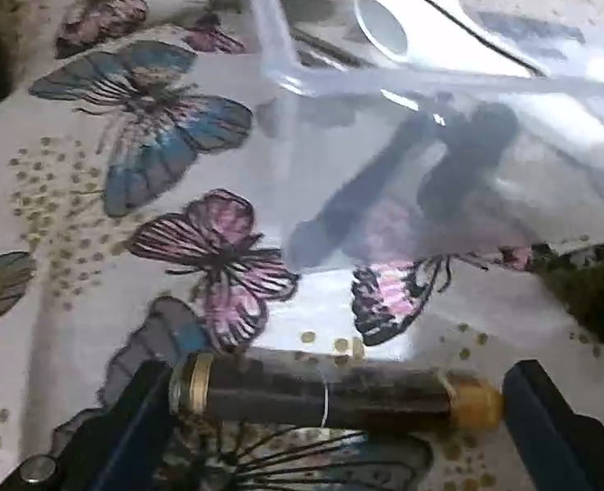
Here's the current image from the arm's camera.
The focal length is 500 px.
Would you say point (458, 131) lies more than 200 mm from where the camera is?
no
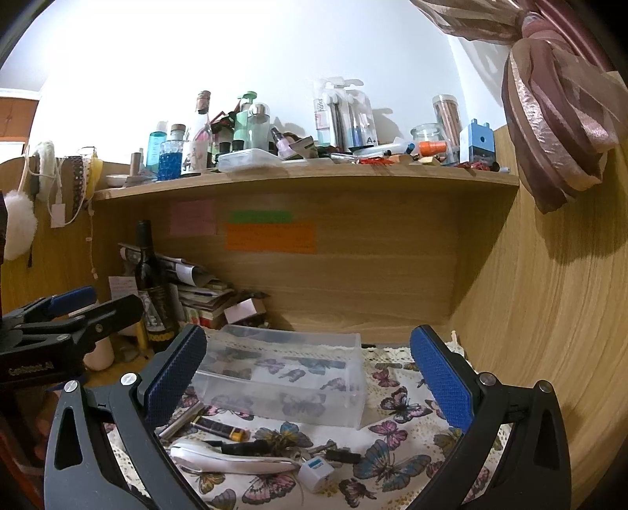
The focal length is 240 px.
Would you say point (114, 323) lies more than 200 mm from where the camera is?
no
